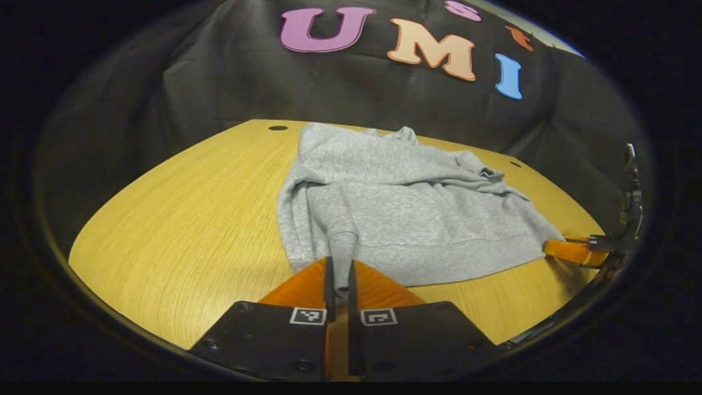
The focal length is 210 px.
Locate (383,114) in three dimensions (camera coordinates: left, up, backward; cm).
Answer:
(-11.9, 33.9, -68.1)

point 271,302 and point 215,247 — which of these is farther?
point 215,247

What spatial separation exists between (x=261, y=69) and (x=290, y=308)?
2.558 feet

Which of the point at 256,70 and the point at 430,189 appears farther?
the point at 256,70

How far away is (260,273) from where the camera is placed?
157 millimetres

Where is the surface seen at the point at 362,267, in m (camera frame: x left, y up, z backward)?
(-0.008, -0.056, -0.137)

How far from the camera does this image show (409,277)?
17.3 centimetres

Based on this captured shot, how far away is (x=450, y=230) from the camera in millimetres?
227

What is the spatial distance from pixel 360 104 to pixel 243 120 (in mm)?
443

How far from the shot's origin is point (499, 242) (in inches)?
8.42

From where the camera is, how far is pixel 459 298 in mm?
155

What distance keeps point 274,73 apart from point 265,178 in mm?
549

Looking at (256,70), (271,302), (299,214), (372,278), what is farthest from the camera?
(256,70)

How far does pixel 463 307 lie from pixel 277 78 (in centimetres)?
81.7

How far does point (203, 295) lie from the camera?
119mm

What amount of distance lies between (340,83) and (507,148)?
756mm

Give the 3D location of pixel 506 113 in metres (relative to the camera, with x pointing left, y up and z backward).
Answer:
(-0.648, 0.382, -0.601)

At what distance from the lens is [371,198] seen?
26.5cm

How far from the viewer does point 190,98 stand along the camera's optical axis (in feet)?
1.649

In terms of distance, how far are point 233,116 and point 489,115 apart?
997 millimetres

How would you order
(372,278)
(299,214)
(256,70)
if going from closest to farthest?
1. (372,278)
2. (299,214)
3. (256,70)

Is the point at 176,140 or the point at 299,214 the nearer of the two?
the point at 299,214

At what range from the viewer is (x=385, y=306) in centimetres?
9.1
